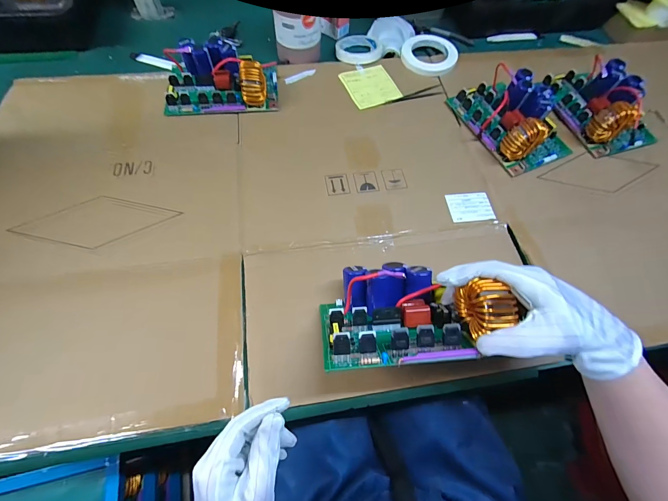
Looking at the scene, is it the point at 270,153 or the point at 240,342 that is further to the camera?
the point at 270,153

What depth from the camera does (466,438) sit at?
0.414 meters

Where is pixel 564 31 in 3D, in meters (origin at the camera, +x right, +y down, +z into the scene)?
(0.513, -0.488, 0.699)

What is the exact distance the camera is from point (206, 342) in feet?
1.256

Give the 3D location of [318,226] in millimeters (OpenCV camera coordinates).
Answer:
(-23, -36, 462)

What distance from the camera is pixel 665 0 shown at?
685 millimetres

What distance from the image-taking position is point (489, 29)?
27.21 inches

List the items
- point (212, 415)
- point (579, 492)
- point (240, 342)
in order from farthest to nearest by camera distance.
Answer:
point (579, 492)
point (240, 342)
point (212, 415)

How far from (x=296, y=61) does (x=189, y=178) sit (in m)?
0.342

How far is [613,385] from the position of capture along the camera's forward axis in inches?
11.41

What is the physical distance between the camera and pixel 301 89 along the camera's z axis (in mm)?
591

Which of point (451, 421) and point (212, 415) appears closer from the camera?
point (212, 415)

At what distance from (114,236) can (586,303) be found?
56.2cm

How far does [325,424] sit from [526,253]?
1.209 feet

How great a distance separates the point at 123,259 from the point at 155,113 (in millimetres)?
274

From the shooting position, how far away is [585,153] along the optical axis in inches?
21.39

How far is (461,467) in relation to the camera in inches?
15.54

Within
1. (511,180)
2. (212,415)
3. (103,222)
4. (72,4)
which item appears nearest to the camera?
(212,415)

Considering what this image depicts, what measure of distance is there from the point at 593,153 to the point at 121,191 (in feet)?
2.558

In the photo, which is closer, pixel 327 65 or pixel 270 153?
pixel 270 153

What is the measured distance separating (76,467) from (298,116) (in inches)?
27.19

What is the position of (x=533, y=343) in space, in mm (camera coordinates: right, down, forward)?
(166, 78, 262)

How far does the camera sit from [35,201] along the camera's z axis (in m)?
0.447
